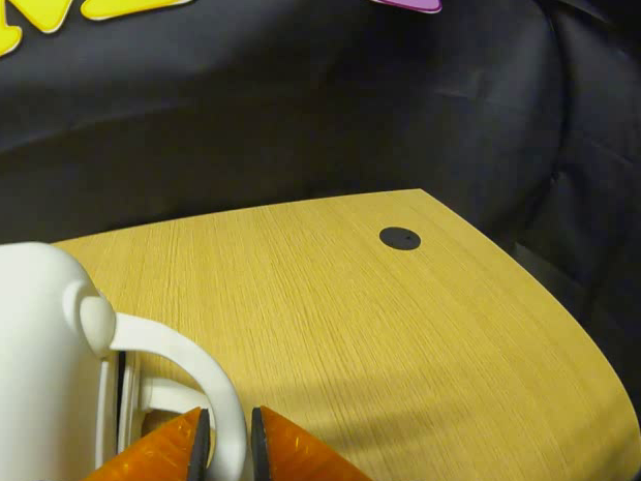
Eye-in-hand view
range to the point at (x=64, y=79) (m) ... 0.27
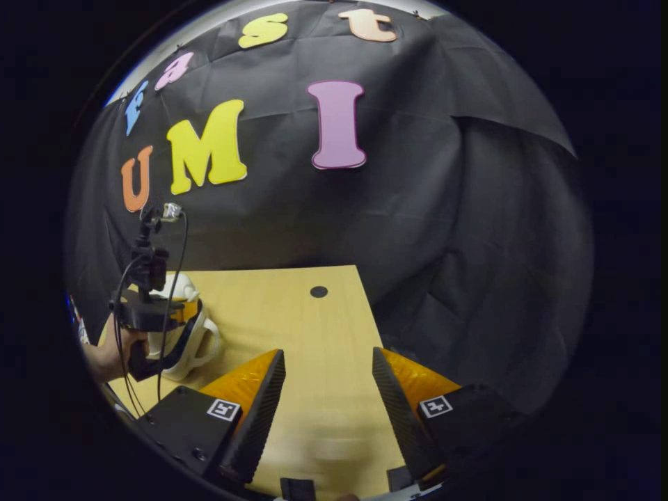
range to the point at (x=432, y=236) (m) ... 0.89
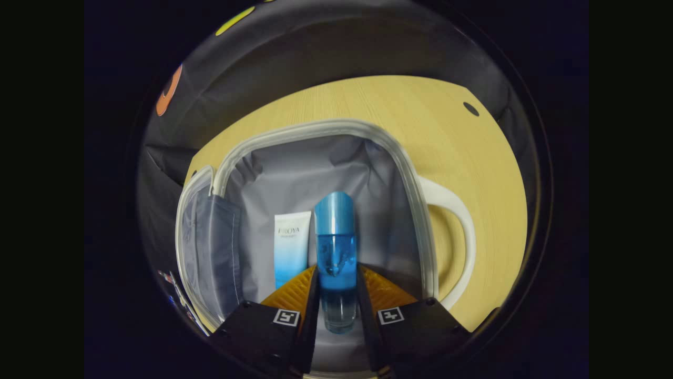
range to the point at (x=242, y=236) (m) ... 0.18
